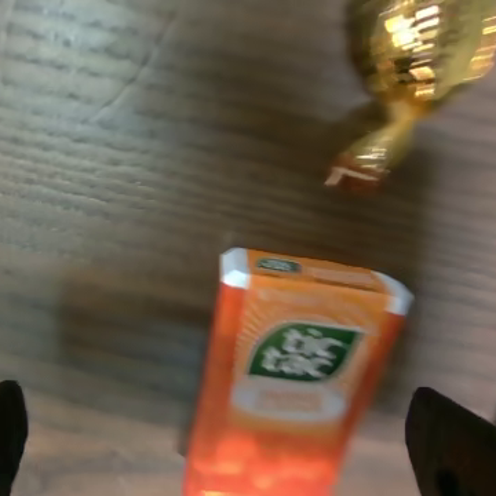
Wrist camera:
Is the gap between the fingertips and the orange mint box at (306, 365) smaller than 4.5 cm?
Yes.
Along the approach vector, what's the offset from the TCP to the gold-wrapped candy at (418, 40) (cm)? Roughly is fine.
The gold-wrapped candy at (418, 40): 2 cm.
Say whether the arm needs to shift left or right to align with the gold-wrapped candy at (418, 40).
It's right for the gold-wrapped candy at (418, 40).
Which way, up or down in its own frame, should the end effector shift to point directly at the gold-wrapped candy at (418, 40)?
You'd move up.
